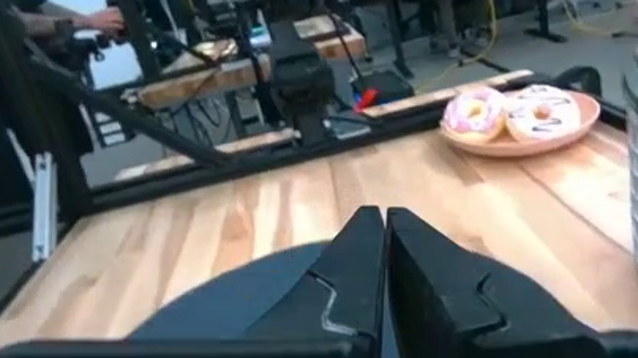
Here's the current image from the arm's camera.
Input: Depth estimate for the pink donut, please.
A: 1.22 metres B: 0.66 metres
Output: B
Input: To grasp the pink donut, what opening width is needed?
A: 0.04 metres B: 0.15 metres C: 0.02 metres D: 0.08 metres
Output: D
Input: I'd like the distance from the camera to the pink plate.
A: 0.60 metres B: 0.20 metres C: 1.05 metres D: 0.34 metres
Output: A
